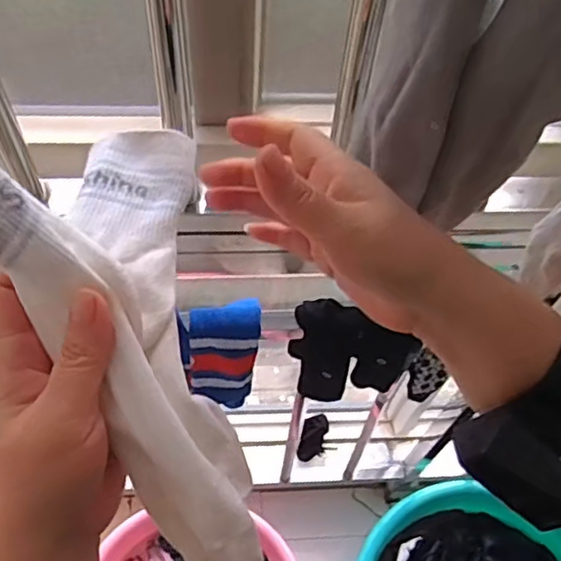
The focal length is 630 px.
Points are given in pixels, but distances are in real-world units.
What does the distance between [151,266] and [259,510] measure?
4.092ft

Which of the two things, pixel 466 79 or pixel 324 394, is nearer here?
pixel 466 79

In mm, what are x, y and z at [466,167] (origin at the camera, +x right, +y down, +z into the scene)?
(107, -64, 372)

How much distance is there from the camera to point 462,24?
0.323 m

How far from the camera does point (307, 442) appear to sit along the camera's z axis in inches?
52.76

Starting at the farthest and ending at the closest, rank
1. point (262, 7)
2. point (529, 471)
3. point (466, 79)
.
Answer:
point (262, 7), point (466, 79), point (529, 471)

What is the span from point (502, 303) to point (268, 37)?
32.4 centimetres

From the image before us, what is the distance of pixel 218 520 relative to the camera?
0.261 meters

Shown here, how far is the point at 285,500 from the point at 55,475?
4.141 ft

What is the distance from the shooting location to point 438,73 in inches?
13.33

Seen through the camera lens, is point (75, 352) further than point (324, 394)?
No

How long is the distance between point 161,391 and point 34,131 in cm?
39.0

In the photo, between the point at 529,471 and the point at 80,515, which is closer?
the point at 80,515

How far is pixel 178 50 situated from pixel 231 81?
0.441 ft

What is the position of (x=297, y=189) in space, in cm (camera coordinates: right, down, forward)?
(0.7, -3.9, 28.5)

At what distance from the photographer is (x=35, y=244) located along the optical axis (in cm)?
24.9

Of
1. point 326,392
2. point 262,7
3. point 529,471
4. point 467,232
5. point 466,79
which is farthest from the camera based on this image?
point 326,392

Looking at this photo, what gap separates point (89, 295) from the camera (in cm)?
25.6

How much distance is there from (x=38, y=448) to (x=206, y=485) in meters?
0.070

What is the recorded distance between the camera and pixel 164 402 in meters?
0.261

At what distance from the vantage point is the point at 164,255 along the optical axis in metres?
0.289

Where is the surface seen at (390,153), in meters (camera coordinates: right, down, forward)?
(0.064, -0.072, 0.374)

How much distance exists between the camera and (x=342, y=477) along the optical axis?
128.0 cm
